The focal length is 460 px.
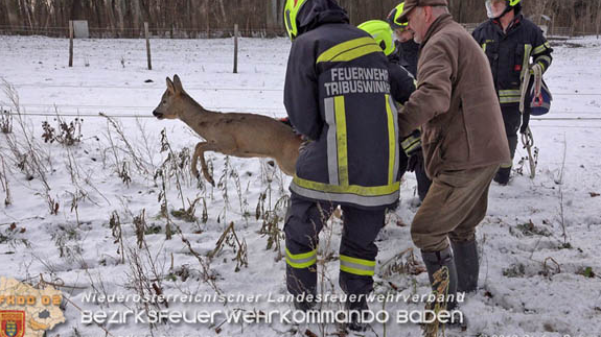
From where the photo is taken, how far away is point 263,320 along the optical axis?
139 inches

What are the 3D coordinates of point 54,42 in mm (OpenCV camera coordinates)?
(-14487, -7464, 27601)

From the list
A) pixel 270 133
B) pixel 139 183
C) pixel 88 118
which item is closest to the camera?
pixel 270 133

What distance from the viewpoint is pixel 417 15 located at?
3.33m

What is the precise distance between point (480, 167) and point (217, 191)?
3835mm

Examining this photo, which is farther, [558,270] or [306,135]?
[558,270]

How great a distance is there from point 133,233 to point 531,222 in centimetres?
440

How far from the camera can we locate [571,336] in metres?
3.33

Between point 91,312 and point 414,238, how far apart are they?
2.50 metres

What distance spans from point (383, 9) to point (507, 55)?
31710 mm

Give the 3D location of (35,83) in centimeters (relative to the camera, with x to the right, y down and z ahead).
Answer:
(-824, -263, 1452)

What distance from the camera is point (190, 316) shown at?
3576mm

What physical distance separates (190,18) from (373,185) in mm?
34488

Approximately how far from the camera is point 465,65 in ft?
10.3

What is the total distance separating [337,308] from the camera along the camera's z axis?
360 cm

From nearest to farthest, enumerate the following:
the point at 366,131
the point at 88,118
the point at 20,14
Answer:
the point at 366,131, the point at 88,118, the point at 20,14

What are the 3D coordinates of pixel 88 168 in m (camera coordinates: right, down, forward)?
(-3.07, 0.00, 6.76)

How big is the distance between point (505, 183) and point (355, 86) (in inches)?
167

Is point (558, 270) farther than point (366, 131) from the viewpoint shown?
Yes

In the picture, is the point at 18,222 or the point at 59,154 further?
the point at 59,154

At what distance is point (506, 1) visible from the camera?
580 cm

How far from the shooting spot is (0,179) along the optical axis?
591 cm

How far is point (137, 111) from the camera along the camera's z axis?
34.7ft
